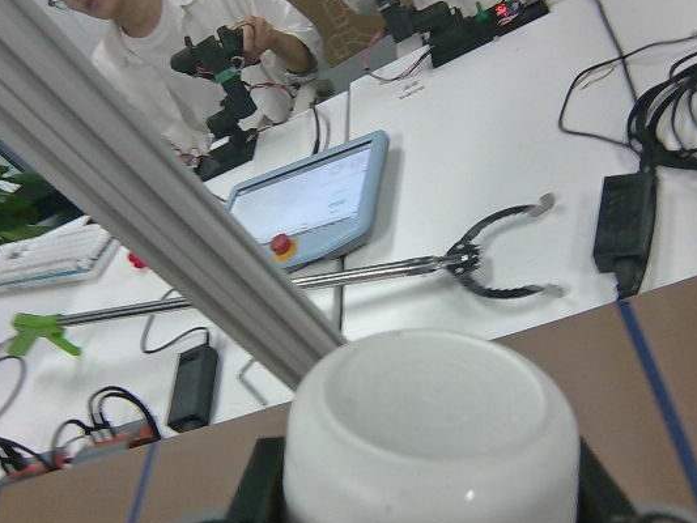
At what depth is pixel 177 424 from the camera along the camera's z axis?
2.392 feet

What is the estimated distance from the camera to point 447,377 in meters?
0.12

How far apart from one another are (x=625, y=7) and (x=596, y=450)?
0.67 m

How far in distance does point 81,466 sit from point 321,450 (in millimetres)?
674

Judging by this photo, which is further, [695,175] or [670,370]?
[695,175]

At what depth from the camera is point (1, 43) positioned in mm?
292

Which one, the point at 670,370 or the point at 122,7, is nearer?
the point at 670,370

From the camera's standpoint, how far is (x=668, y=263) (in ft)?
1.83

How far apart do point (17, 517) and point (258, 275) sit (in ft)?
1.60

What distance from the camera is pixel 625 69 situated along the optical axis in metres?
0.75

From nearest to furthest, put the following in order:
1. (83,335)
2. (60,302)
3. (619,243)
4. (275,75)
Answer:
(619,243) < (83,335) < (60,302) < (275,75)

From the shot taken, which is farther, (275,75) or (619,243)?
(275,75)

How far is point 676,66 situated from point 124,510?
784mm

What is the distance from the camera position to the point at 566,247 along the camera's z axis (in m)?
0.63

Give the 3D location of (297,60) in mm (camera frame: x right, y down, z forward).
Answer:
(-111, -436, 1307)

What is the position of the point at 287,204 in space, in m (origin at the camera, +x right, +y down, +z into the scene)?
(-0.090, -0.083, 0.889)

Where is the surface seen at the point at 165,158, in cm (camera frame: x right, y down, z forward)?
(-10.8, -6.1, 36.2)

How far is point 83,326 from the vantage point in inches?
40.11

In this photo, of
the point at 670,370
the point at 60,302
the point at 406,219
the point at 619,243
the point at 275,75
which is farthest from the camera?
the point at 275,75

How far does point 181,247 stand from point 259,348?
0.12 meters

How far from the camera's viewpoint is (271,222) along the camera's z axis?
0.88 meters

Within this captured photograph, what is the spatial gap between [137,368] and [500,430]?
835 mm

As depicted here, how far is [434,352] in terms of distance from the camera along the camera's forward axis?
5.17 inches
